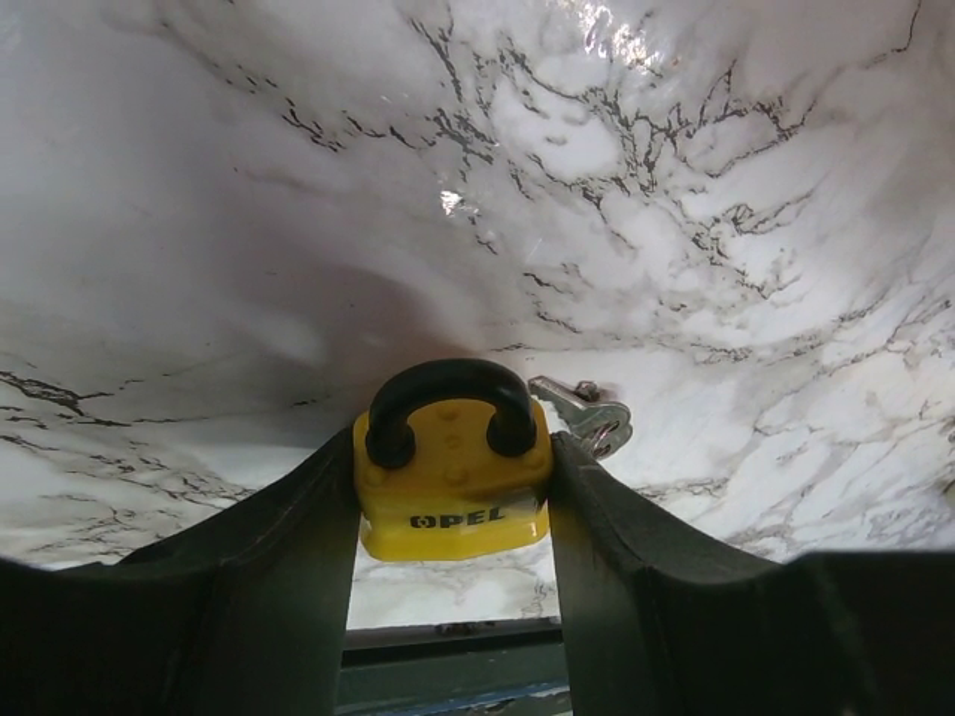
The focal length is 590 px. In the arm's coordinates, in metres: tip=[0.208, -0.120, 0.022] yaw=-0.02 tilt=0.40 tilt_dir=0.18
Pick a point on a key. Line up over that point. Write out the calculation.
Key: at (599, 424)
Spot straight below the gripper: (456, 438)
Gap right in the picture ≈ 0.049 m
Gap up in the picture ≈ -0.023 m (measured in the arm's xy plane; from this camera angle, the point appears above the landing spot)
Picture right, in the arm's axes = (cos(yaw), sin(yaw)) = (cos(-0.02), sin(-0.02)) = (1.000, -0.020)
Picture up, in the arm's axes = (-sin(yaw), cos(yaw)) = (0.020, 1.000)
Move = gap right * picture right + gap up * picture up = 0.049 * (1.000, -0.020) + (-0.023) * (0.020, 1.000) = (0.049, -0.024) m
Goal = tip + move = (0.208, -0.120) + (0.049, -0.024) = (0.257, -0.144) m
Length of the move = sqrt(0.049^2 + (-0.024)^2) = 0.055 m
Lined up already (within 0.02 m)? 0.055 >= 0.02, so no
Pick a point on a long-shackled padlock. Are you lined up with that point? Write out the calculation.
Long-shackled padlock: at (452, 440)
Spot straight below the gripper: (456, 438)
Gap right in the picture ≈ -0.004 m
Gap up in the picture ≈ 0.014 m
Picture right, in the arm's axes = (cos(yaw), sin(yaw)) = (cos(-0.02), sin(-0.02)) = (1.000, -0.020)
Picture up, in the arm's axes = (-sin(yaw), cos(yaw)) = (0.020, 1.000)
Move = gap right * picture right + gap up * picture up = -0.004 * (1.000, -0.020) + 0.014 * (0.020, 1.000) = (-0.004, 0.014) m
Goal = tip + move = (0.208, -0.120) + (-0.004, 0.014) = (0.204, -0.106) m
Length of the move = sqrt((-0.004)^2 + 0.014^2) = 0.015 m
Lined up (within 0.02 m)? 0.015 < 0.02, so yes
